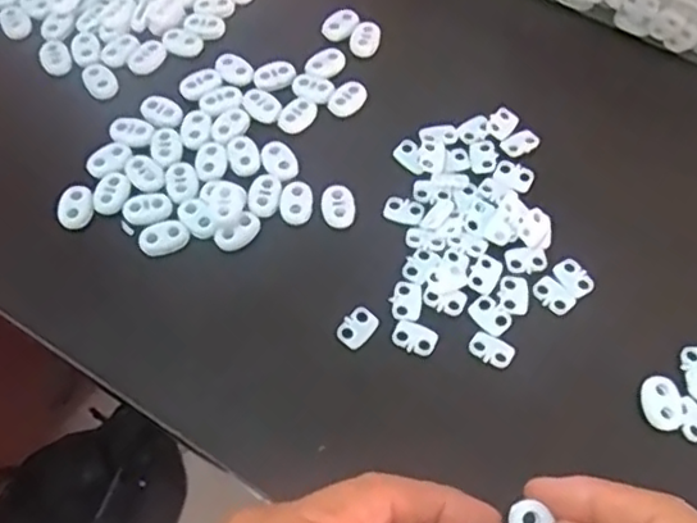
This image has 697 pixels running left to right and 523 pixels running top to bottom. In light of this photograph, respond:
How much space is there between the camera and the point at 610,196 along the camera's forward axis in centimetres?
37.0

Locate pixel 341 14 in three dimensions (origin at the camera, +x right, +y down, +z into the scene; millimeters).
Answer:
(-4, -135, 422)

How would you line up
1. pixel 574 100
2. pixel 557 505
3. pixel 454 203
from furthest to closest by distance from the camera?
pixel 574 100 → pixel 454 203 → pixel 557 505

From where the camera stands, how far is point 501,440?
311mm

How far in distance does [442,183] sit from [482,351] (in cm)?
8.9

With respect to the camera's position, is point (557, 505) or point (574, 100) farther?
point (574, 100)

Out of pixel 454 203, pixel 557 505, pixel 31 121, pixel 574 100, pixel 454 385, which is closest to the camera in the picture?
pixel 557 505

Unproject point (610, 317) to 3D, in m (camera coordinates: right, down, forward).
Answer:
(0.115, 0.024, 0.334)

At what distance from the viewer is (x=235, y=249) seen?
1.158 ft

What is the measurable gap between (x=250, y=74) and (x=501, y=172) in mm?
140

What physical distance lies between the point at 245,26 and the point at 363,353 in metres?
0.21

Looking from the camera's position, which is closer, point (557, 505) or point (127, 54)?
point (557, 505)

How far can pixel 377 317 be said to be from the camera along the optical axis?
334 millimetres

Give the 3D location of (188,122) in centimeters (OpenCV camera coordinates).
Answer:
(-8.0, -6.9, 38.6)

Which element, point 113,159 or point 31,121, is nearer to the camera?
point 113,159

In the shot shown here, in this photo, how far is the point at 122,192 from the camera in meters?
0.37

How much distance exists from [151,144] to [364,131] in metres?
0.10

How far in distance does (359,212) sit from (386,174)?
0.02m

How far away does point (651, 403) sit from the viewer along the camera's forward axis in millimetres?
311

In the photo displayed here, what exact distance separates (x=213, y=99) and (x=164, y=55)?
4.5 cm

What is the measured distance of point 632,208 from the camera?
1.203 feet

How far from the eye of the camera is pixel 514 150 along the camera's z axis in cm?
38.1

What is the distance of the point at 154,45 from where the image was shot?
1.357 feet
